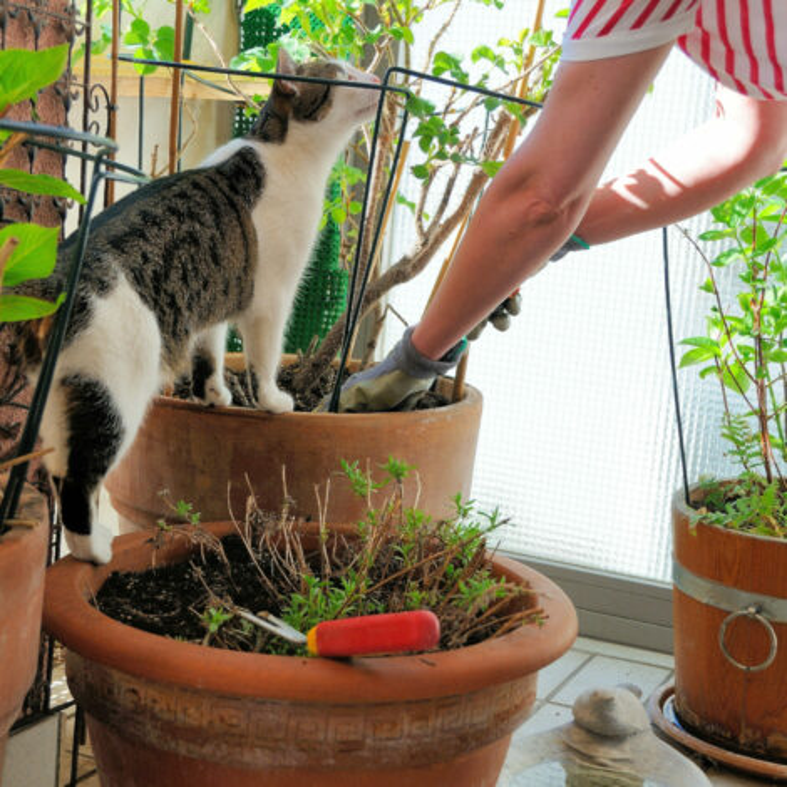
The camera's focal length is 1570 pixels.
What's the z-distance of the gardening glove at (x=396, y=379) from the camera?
1.55 m
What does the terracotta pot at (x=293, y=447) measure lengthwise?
0.35 m
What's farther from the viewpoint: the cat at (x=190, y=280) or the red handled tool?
the cat
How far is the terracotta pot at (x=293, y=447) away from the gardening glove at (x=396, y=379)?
0.13 m
